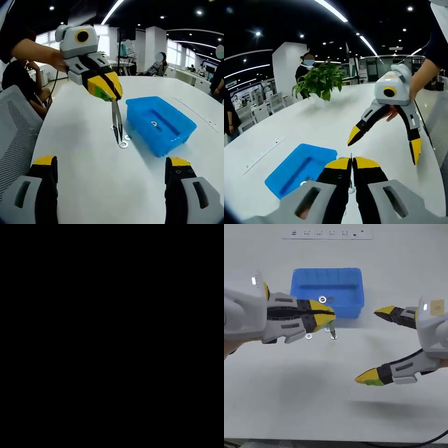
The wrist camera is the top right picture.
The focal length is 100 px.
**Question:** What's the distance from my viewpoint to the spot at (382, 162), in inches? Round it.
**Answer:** 8 inches.

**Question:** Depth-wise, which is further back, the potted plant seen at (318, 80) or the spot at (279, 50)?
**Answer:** The spot at (279, 50).

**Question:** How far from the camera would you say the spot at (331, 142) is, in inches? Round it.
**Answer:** 13 inches.

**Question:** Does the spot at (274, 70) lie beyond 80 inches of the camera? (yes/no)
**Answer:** Yes.

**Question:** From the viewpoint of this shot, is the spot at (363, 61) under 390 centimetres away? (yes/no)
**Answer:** No.

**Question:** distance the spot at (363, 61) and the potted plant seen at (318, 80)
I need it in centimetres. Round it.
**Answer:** 573 centimetres.

